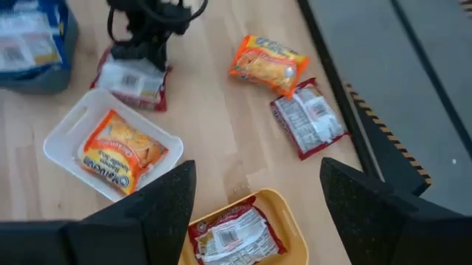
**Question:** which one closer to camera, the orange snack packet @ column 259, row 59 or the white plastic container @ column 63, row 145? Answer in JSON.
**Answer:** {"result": "white plastic container"}

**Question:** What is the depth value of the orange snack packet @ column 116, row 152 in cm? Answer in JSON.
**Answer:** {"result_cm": 41.5}

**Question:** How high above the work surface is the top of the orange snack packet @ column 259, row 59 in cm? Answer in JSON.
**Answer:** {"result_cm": 5.3}

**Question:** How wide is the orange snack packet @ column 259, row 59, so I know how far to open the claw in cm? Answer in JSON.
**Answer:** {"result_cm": 14.3}

